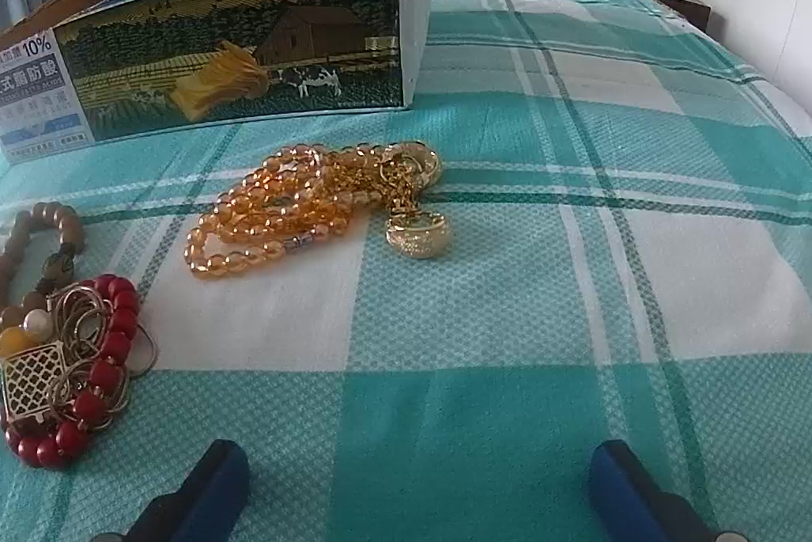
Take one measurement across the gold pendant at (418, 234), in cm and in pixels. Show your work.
Real size ≈ 2.2 cm
Edges: (386, 234), (451, 234)
Apparent size = 451 - 386 = 65 px
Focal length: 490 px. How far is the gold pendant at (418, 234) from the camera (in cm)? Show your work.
Distance from the camera = focal length * real size / apparent size = 490 * 2.2 / 65 = 16.6 cm
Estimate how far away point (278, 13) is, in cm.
18.8
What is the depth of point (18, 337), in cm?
12.6
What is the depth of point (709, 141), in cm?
22.6
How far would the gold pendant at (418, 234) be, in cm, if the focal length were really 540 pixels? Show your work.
Distance from the camera = focal length * real size / apparent size = 540 * 2.2 / 65 = 18.3 cm
